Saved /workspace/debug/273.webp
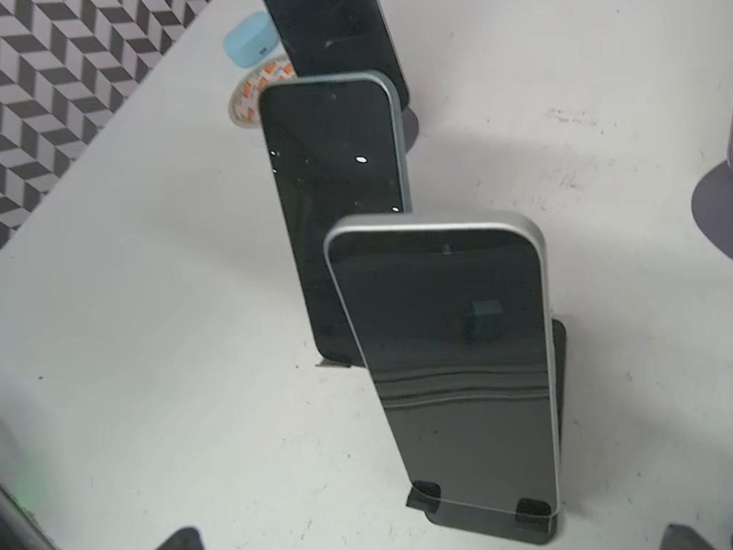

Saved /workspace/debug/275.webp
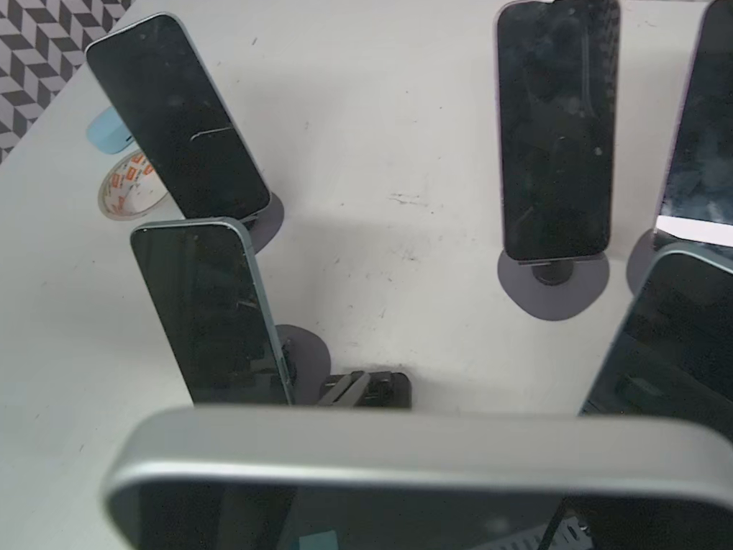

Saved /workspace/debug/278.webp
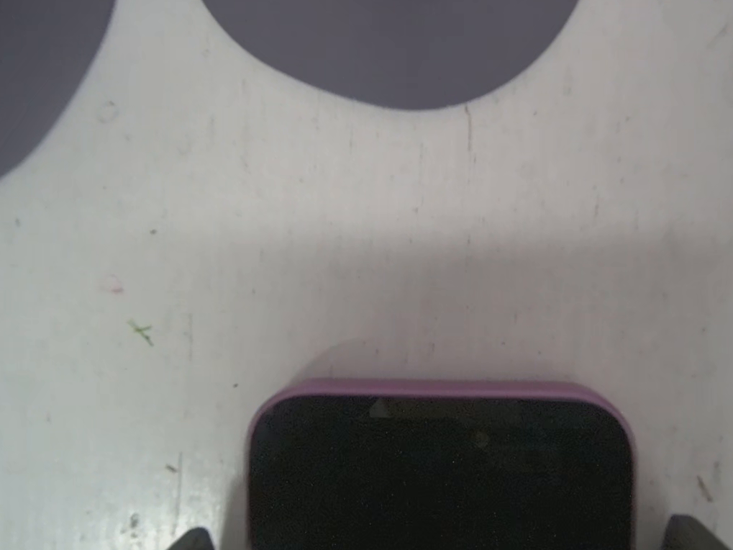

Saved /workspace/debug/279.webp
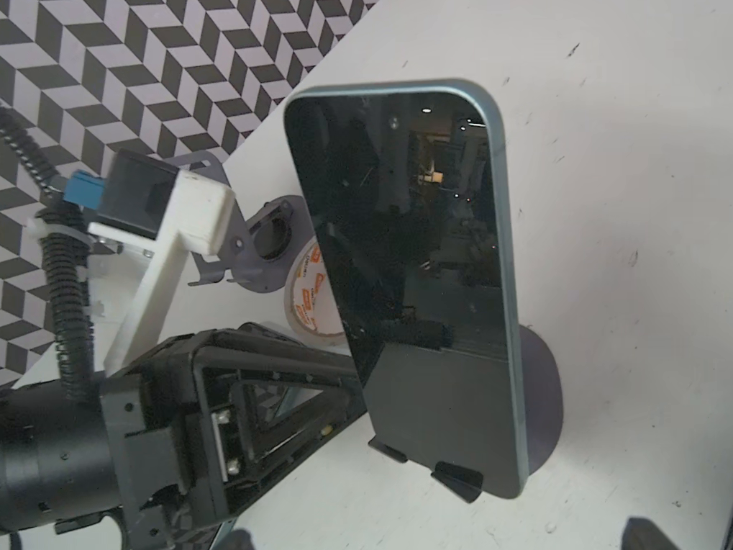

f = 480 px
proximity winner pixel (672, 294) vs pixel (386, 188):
pixel (386, 188)
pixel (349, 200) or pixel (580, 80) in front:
pixel (349, 200)
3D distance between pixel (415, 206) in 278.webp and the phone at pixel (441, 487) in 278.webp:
0.049 m
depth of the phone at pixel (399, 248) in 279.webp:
0.141 m
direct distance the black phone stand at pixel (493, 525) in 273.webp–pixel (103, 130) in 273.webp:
0.601 m
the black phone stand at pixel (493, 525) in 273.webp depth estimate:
0.229 m
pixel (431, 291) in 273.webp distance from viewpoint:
0.154 m
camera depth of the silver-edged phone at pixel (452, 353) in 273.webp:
0.169 m
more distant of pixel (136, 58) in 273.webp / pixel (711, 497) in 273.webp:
pixel (136, 58) in 273.webp
